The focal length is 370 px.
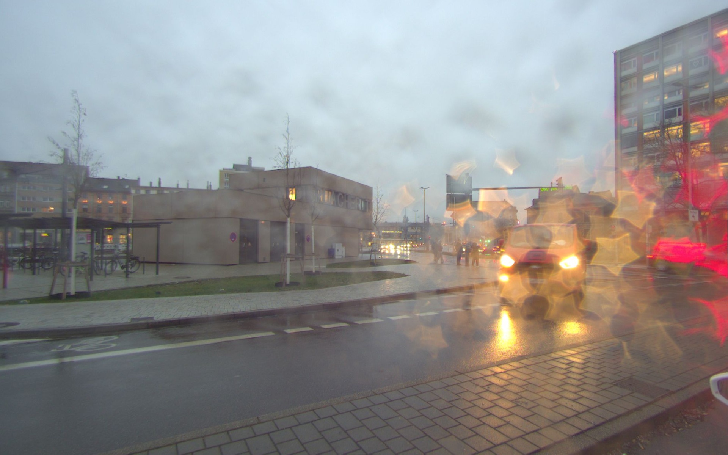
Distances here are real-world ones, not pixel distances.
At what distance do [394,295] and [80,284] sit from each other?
12.0m

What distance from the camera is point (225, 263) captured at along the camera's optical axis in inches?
904

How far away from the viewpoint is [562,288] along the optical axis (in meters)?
9.26

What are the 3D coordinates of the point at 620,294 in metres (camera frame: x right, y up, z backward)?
(5.97, -1.45, -8.79)

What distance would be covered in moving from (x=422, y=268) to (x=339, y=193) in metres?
18.0

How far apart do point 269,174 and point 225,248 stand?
1153 centimetres

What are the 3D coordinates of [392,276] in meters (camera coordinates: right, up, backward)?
(1.08, -1.83, -15.53)

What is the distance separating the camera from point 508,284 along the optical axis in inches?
378

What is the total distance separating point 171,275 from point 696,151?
785 inches

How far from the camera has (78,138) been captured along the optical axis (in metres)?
11.3

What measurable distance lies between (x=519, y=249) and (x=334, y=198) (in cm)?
2687

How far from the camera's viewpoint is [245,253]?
24.9 m

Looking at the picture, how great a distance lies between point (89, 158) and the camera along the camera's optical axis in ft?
36.5

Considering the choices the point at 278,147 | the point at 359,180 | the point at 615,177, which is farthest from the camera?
the point at 615,177

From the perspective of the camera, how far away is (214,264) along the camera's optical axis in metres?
22.9

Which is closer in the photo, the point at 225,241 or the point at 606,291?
the point at 606,291

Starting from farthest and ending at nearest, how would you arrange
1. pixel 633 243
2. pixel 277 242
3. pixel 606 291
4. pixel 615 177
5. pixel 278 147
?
pixel 615 177 > pixel 633 243 > pixel 277 242 > pixel 278 147 > pixel 606 291

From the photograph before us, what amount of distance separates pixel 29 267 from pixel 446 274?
841 inches

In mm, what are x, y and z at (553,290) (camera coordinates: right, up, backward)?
(4567, -1413, -9135)

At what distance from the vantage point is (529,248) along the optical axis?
374 inches

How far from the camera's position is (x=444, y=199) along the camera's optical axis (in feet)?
85.7

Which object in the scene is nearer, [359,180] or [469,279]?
[469,279]
